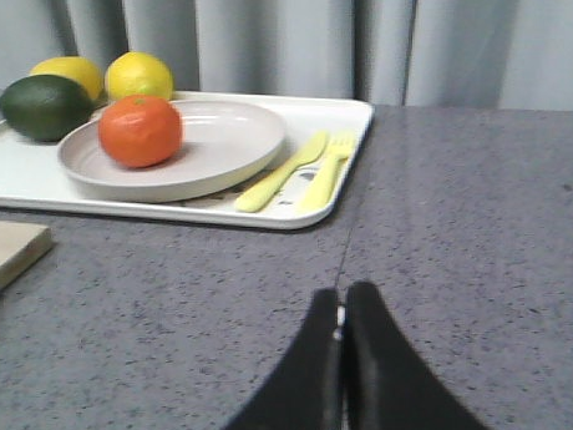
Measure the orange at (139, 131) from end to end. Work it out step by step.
Physical span ≈ 6.9 cm
Edges: (99, 131), (182, 131)
Apparent span = 182 - 99 = 83 px
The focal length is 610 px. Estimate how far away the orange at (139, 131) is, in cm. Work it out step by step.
Distance = focal length · physical span / apparent span = 610 · 6.9 / 83 = 50.7 cm
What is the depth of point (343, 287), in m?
0.396
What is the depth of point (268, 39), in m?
0.744
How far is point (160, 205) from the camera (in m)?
0.494
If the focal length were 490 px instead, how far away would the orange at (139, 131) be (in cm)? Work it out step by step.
Distance = focal length · physical span / apparent span = 490 · 6.9 / 83 = 40.7 cm
